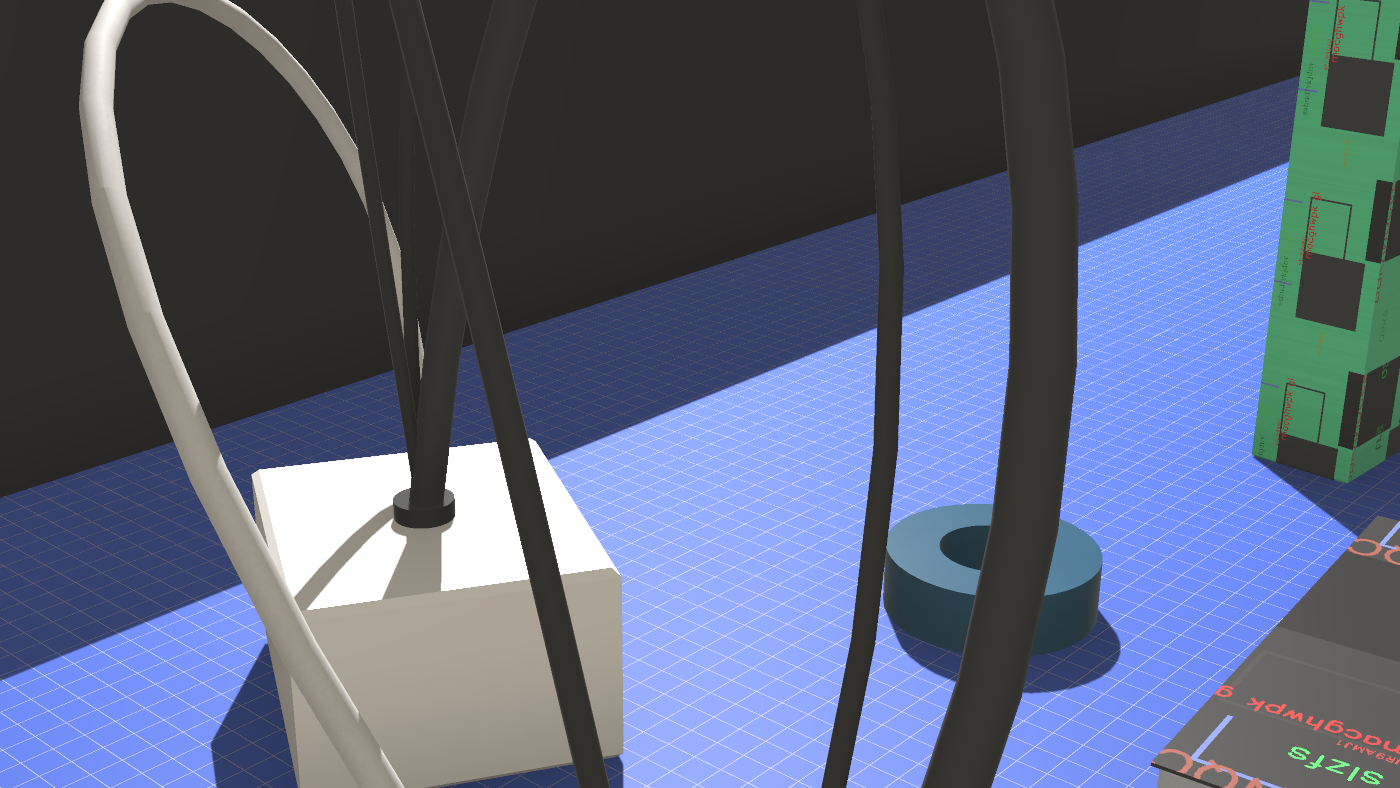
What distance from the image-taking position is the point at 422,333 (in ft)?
2.50

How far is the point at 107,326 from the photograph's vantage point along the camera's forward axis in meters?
0.64

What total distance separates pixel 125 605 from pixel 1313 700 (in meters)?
0.34

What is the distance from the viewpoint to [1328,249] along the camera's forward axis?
23.68 inches

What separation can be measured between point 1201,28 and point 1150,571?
0.79 metres

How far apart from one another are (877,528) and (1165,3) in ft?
3.40

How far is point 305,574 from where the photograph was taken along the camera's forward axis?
0.43 metres

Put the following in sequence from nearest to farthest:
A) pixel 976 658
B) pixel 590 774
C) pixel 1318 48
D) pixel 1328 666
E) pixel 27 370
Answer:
pixel 590 774
pixel 976 658
pixel 1328 666
pixel 1318 48
pixel 27 370

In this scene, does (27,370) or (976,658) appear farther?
(27,370)

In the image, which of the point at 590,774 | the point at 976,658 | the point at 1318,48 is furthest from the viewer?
the point at 1318,48

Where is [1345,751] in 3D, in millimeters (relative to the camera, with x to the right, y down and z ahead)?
(156, 86, 426)

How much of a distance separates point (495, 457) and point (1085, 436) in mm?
258

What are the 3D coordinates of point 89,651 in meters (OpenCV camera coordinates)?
(-0.174, 0.073, 0.503)

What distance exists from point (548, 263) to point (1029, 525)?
1.951 feet

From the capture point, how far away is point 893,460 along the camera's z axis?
9.75 inches

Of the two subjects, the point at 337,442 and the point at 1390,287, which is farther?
the point at 337,442

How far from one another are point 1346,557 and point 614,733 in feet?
0.76

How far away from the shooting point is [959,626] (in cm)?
50.3

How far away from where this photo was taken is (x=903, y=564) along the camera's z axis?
515 millimetres

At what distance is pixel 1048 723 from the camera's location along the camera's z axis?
47.0cm

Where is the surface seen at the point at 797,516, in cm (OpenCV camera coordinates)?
(3.3, 4.1, 59.1)

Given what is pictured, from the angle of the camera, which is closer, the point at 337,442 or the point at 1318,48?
the point at 1318,48

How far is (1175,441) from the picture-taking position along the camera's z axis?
65.5 centimetres
